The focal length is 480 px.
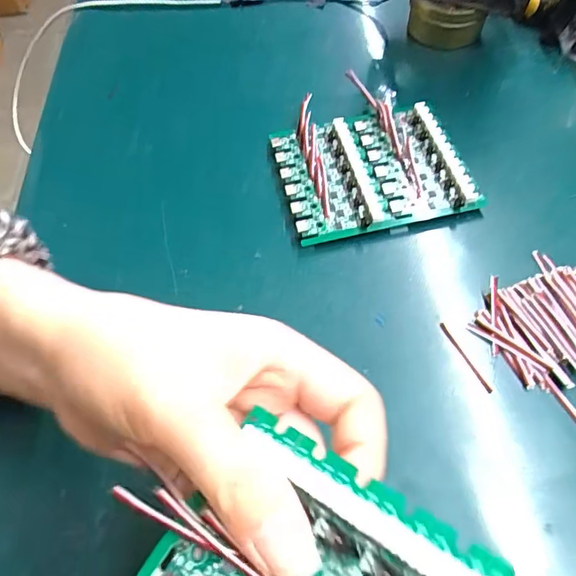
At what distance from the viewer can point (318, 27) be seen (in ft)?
1.416

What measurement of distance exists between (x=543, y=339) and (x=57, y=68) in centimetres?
57.1

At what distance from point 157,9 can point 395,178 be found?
0.304 metres

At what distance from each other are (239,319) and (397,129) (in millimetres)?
231

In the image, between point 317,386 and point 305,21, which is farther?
point 305,21

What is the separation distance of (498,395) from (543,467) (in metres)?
0.040

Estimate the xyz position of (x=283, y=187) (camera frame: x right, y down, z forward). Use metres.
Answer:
(-0.003, -0.070, 0.331)

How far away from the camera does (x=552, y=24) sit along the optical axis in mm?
387

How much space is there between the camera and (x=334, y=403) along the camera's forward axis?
17.1cm

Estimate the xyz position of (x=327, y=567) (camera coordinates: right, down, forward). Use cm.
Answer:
(1.1, 8.0, 13.8)

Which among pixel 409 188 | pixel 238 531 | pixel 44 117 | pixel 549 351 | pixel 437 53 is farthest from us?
pixel 44 117

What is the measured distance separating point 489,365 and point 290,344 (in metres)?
0.143

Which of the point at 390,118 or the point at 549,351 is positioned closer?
the point at 549,351

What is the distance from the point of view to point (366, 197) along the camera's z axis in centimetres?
31.2

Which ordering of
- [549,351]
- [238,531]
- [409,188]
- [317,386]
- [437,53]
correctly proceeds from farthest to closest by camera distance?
[437,53], [409,188], [549,351], [317,386], [238,531]

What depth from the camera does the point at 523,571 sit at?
214 millimetres

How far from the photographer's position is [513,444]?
24.4 cm

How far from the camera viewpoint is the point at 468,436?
246mm

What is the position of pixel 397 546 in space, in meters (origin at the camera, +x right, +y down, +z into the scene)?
(0.030, 0.071, 0.132)

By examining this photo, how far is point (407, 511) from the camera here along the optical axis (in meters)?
0.140

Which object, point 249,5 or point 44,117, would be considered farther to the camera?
point 44,117

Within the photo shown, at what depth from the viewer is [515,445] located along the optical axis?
0.243 metres
